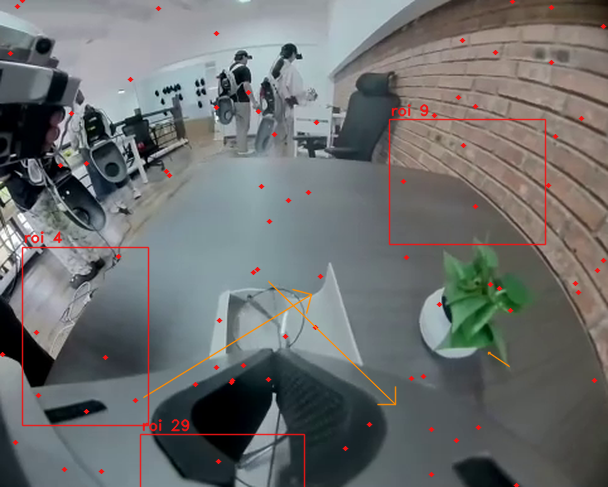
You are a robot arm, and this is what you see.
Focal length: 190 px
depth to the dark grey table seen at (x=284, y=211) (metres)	0.303
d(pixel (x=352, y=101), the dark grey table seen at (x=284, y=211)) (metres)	1.490
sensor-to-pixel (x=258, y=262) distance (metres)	0.211
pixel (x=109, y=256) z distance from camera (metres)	1.154
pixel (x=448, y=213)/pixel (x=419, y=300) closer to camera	pixel (x=419, y=300)
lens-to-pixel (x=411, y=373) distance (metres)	0.130
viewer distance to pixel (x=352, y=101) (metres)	1.289
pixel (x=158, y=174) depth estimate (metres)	2.625
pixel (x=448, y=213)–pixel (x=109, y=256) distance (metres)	2.156
